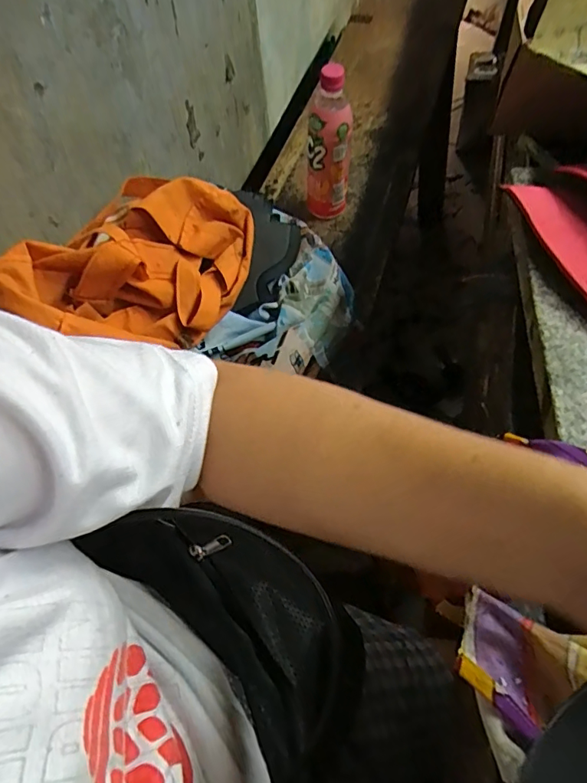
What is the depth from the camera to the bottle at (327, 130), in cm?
69.9
